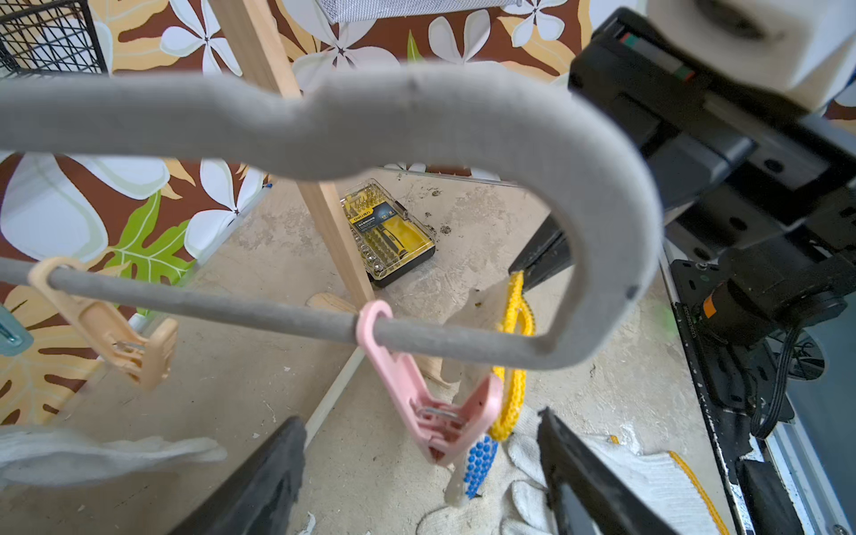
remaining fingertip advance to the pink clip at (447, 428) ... 0.9 centimetres
